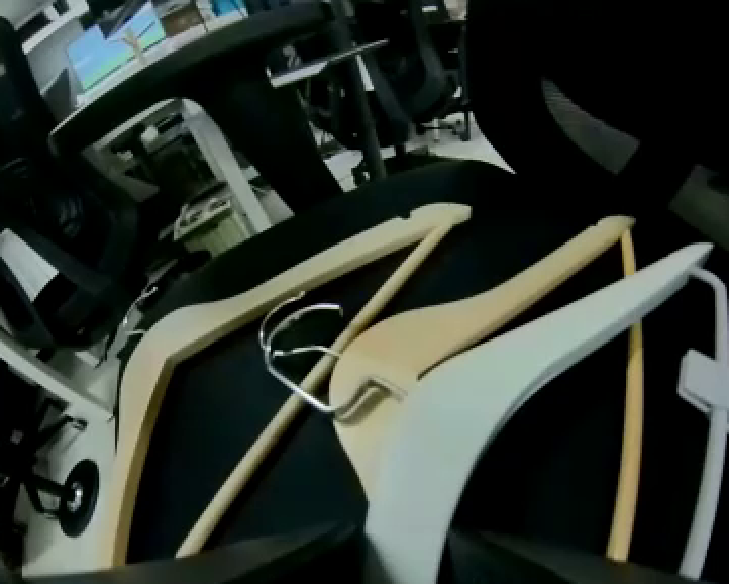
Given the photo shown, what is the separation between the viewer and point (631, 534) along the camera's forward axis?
0.224 feet

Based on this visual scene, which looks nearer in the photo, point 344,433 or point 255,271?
point 344,433

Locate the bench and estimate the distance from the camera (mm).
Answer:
(206, 443), 161 mm

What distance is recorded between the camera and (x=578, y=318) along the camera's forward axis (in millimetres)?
130

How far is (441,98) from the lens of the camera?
36.50 inches

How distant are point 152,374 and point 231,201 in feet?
4.410

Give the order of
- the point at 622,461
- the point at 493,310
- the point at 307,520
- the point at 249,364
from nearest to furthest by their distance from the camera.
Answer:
1. the point at 622,461
2. the point at 307,520
3. the point at 493,310
4. the point at 249,364

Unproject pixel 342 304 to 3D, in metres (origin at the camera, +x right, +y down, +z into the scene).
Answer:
(-0.015, 0.008, 0.206)

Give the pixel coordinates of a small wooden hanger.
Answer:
(530, 292)

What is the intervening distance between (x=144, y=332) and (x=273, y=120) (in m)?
0.220

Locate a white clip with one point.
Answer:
(723,386)

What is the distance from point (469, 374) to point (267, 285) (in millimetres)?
163

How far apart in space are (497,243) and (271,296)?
16.8cm

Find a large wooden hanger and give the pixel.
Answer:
(144, 376)

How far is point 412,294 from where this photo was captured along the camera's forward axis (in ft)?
0.654

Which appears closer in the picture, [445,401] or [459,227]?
[445,401]

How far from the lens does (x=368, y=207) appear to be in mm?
282

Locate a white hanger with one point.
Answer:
(509,391)

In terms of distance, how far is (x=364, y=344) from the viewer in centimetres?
16.7

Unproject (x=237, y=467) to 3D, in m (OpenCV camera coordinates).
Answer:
(-0.072, 0.090, 0.142)

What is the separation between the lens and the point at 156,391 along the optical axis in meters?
0.193

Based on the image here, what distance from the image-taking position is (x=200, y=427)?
17.0 cm
